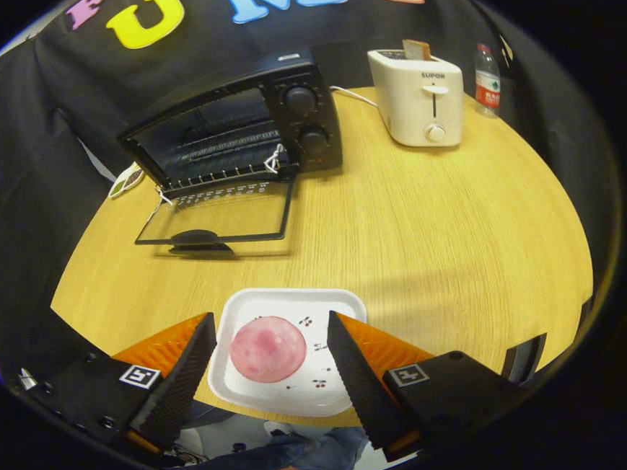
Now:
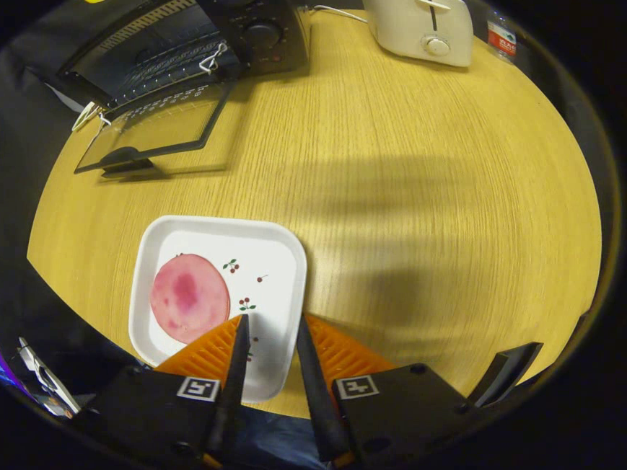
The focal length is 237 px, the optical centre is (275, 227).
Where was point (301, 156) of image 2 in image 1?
[347, 243]
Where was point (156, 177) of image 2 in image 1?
[225, 258]
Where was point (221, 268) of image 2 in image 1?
[297, 324]
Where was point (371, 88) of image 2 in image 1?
[389, 184]
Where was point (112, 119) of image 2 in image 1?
[172, 198]
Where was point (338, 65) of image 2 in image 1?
[362, 161]
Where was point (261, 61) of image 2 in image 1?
[308, 162]
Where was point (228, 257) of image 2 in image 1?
[303, 316]
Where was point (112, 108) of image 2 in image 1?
[174, 188]
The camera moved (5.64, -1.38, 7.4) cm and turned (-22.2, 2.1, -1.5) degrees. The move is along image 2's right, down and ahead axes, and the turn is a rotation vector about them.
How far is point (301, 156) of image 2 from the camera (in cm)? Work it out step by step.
In image 1: (347, 243)
Lens distortion: too large to triangulate
Estimated depth ≈ 19.3 cm
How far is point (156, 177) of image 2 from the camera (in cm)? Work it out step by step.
In image 1: (225, 258)
Lens distortion: too large to triangulate
Estimated depth ≈ 25.2 cm
